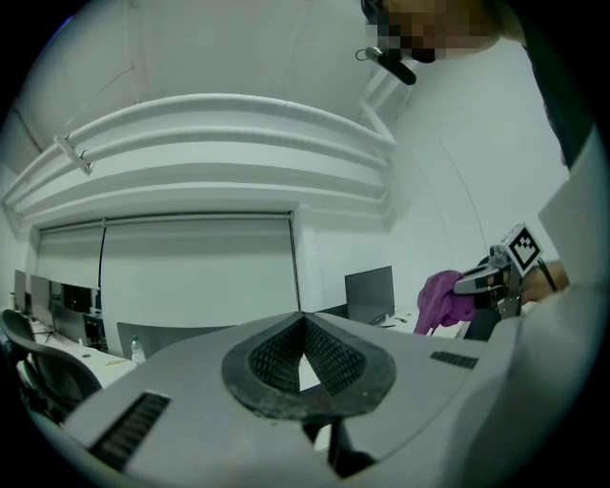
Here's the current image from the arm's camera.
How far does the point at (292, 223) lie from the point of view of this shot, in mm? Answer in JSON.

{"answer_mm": 1252}

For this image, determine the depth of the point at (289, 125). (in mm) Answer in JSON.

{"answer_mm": 1189}

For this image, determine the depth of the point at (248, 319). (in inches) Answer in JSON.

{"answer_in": 36.9}

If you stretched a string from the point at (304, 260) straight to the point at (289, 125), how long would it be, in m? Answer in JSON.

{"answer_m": 1.314}

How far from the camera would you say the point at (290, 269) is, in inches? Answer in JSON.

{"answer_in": 45.3}

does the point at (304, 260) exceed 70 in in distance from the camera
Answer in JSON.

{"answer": false}

